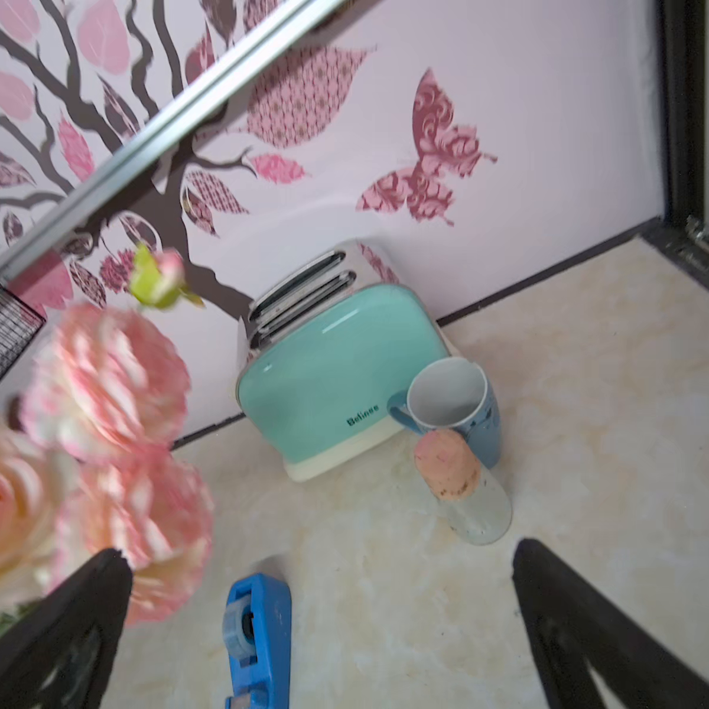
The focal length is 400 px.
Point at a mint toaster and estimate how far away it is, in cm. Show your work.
Position in the image: (340, 331)
Edge pixels: (248, 418), (420, 302)
Size in the image = √((420 − 248)² + (418 − 302)²) = 207 px
Actual size ≈ 24.0 cm
Depth = focal length × actual size / size in the image = 400 × 24.0 / 207 = 46.4 cm
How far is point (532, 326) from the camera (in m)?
0.525
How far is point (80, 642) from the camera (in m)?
0.080
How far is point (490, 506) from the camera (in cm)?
36.1
